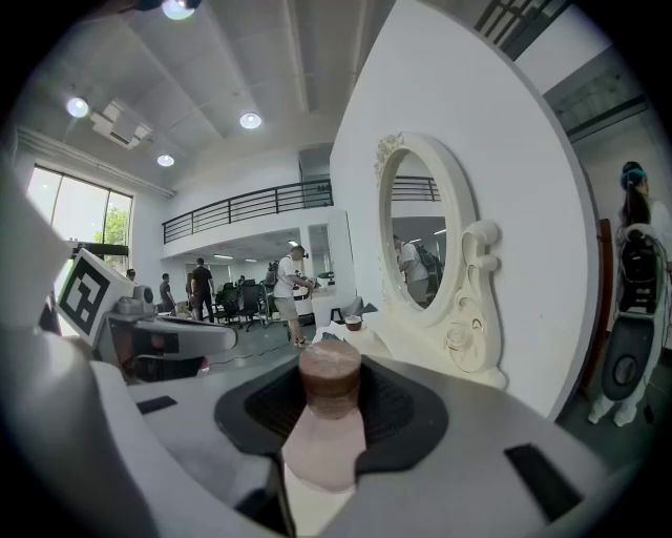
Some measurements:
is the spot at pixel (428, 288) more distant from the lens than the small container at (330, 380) Yes.
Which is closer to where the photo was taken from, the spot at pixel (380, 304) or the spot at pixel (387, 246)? The spot at pixel (387, 246).
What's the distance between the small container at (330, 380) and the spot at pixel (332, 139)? About 5.361 m.
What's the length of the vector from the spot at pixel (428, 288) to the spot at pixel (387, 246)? About 0.327 m.
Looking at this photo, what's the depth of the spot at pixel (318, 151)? About 3.846 m.
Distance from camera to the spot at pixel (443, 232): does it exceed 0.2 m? Yes.
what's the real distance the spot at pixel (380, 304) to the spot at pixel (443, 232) About 0.721 m.
